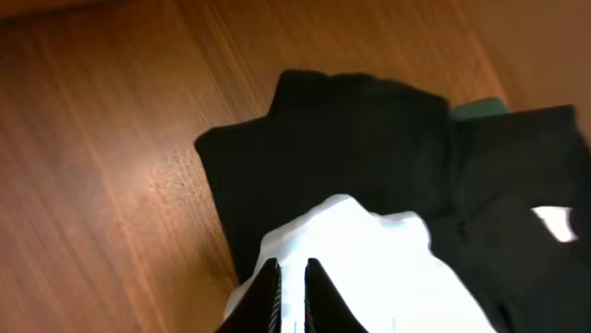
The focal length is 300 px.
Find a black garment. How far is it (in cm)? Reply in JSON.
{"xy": [352, 138], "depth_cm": 20.7}
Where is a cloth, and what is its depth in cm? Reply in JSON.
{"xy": [404, 295], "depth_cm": 15.5}
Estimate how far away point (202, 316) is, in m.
0.191
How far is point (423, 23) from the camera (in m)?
0.298
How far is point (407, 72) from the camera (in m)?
0.280
